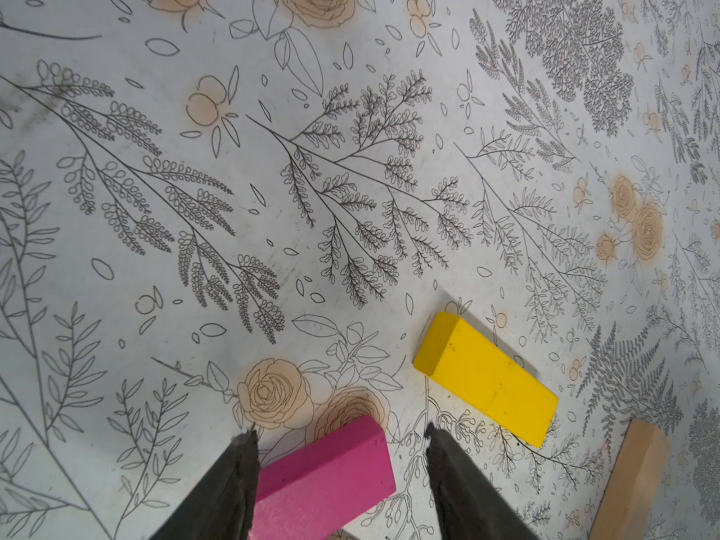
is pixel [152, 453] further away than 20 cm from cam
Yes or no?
no
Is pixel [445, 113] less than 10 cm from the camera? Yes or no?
no
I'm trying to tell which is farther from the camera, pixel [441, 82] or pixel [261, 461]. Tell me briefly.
Probably pixel [441, 82].
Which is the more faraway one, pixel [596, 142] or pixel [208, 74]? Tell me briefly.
Looks like pixel [596, 142].
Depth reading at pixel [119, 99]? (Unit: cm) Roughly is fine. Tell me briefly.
Somewhere near 9 cm.
